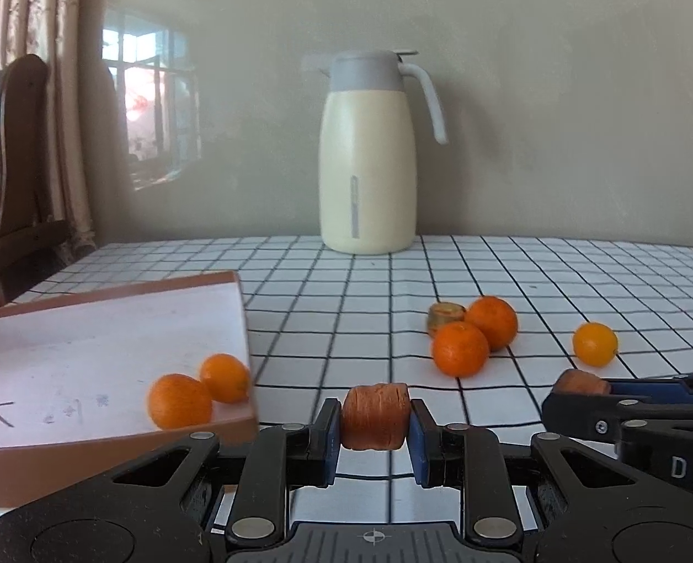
**Question:** depth of the spot at (91, 73)
**Answer:** around 614 mm

**Question:** depth of the spot at (491, 167)
**Answer:** around 613 mm

**Question:** depth of the spot at (626, 297)
**Answer:** around 387 mm

**Question:** depth of the spot at (168, 62)
**Answer:** around 603 mm

**Question:** depth of the spot at (514, 422)
**Answer:** around 223 mm

**Question:** depth of the spot at (447, 213)
**Answer:** around 645 mm

**Question:** What is the distance between the spot at (626, 297) and the spot at (447, 213), measured point to point?
**Answer:** around 325 mm

